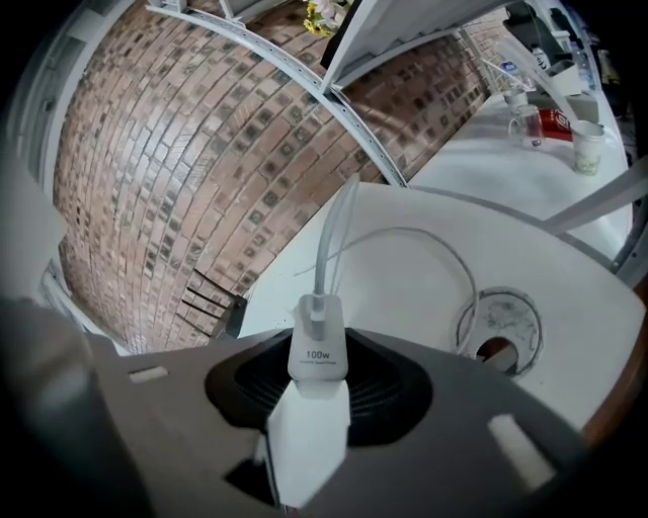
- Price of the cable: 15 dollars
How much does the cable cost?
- 15 dollars
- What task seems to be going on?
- A gripper seems to be handling a white charger with a cable attached.
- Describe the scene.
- A fisheye view looks over white tabletops with a patterned brick-like surface beyond them. A white block with a cable sits at the tip of a dark gripper in the foreground. A paper cup, a clear container and a red item are on a white surface at the upper right.
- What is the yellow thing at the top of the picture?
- It looks like yellow flowers.
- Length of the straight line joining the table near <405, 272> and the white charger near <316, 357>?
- ~11.6 cm
